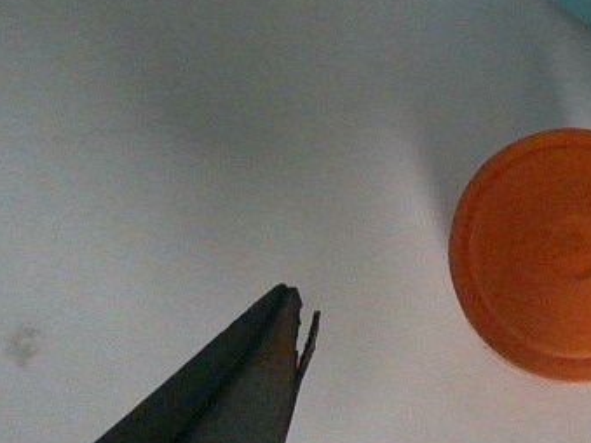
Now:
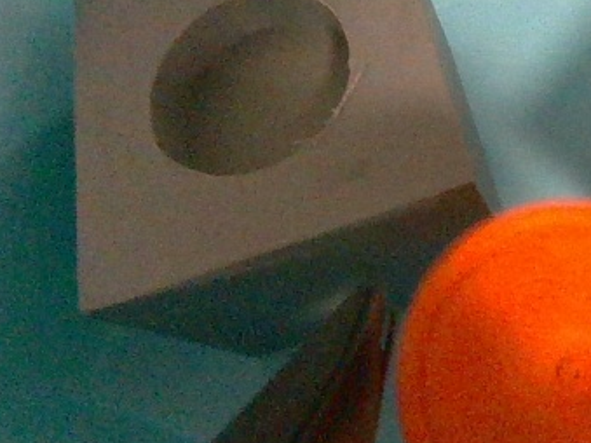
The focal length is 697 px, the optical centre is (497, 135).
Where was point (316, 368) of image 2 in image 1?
on the gripper
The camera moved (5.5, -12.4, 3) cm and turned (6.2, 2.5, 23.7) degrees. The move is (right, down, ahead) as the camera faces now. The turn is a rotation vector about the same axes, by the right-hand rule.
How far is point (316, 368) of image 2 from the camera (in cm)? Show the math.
In image 1: it moves with the camera, so can't triangulate
Depth ≈ 8.0 cm
